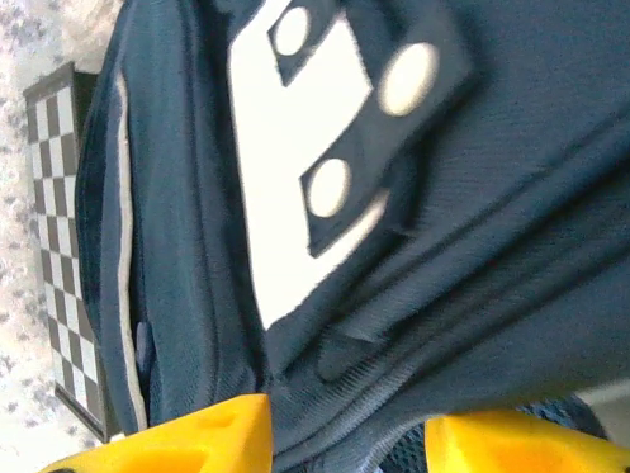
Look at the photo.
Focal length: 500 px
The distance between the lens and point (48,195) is 53.9 cm.
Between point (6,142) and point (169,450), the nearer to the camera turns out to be point (169,450).
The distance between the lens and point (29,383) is 65.2 cm.
